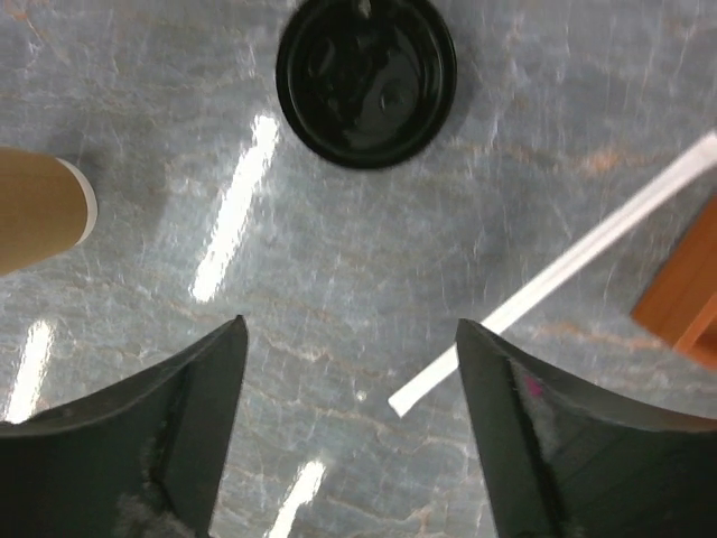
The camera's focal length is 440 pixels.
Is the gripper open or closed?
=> The gripper is open.
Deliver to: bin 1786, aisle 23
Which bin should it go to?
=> Bin 1786
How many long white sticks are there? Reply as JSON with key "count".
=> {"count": 1}
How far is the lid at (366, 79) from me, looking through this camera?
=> 232 mm, roughly.
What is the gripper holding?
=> The gripper isn't holding anything.
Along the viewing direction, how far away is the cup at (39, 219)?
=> About 240 mm.
